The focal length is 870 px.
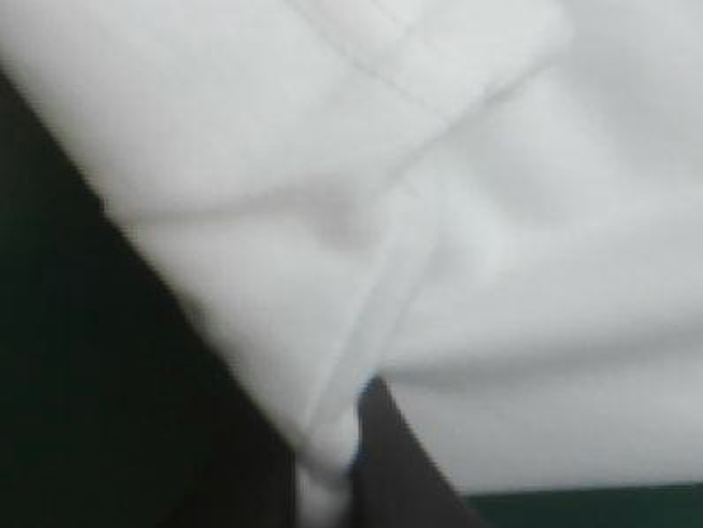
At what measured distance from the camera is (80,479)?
129mm

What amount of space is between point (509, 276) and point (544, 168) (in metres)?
0.015

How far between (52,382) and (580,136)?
0.080 m

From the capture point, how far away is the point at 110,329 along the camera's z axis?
121 millimetres

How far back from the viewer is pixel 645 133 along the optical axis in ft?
0.392

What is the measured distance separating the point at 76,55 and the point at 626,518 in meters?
0.106

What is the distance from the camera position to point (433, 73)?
0.109 meters

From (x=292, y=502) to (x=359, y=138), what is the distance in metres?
0.044

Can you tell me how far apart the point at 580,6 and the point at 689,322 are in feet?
0.154

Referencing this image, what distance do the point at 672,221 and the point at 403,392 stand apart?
0.044 meters

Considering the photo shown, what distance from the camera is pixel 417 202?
0.373ft

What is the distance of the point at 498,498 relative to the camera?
5.39 inches

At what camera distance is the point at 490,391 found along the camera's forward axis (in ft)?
0.411

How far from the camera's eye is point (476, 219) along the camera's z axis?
119 millimetres

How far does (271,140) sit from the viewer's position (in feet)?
0.350

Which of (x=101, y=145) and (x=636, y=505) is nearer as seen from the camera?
(x=101, y=145)

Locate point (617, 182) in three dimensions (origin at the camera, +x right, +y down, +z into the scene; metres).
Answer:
(0.036, -0.011, 0.121)

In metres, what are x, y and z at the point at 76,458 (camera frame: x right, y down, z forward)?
(-0.040, 0.028, 0.128)

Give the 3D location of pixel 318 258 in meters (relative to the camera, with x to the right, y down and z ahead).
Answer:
(-0.004, -0.001, 0.111)
